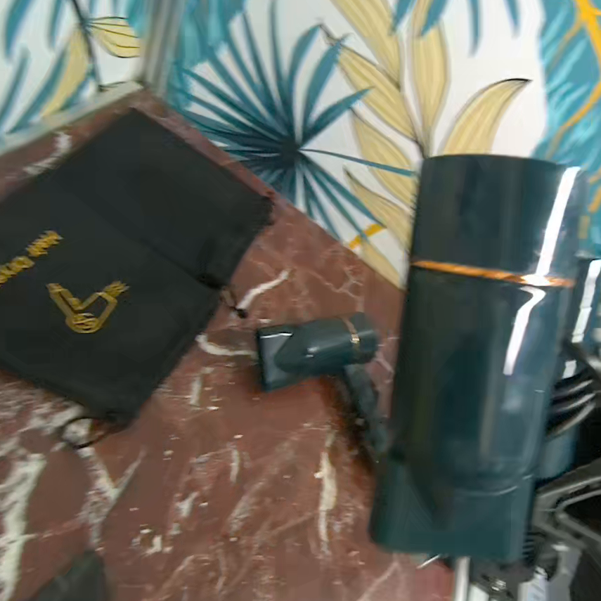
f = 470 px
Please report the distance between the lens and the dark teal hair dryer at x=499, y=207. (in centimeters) 16.7 centimeters
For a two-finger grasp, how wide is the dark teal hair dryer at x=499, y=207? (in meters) 0.063 meters
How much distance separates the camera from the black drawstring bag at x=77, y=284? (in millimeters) 513 millimeters
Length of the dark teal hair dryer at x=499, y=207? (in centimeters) 14.8 centimeters
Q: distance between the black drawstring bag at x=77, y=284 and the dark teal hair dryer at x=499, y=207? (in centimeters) 48.7 centimeters
